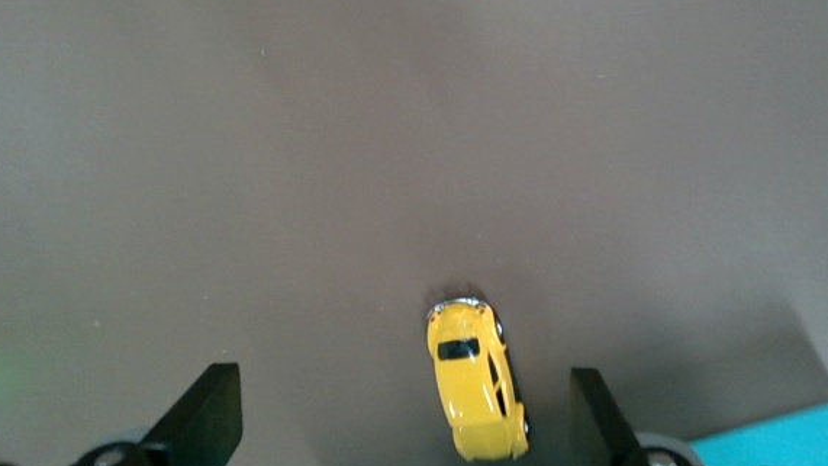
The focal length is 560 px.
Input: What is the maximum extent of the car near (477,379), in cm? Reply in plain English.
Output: The overall length of the car near (477,379) works out to 10.4 cm.
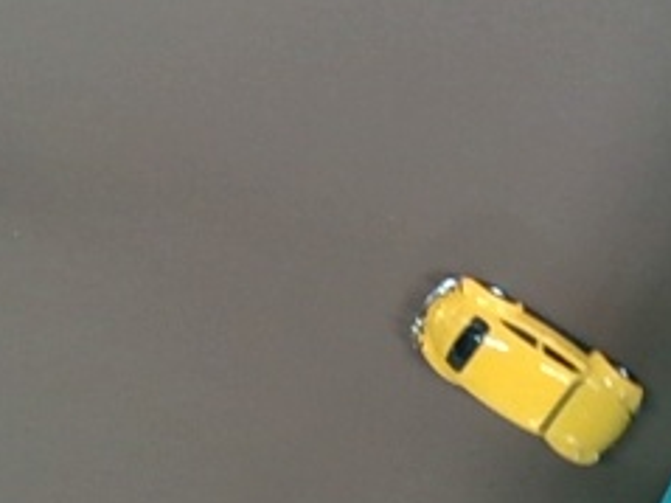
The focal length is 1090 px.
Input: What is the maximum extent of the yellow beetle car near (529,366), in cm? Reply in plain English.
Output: The overall length of the yellow beetle car near (529,366) works out to 10.8 cm.
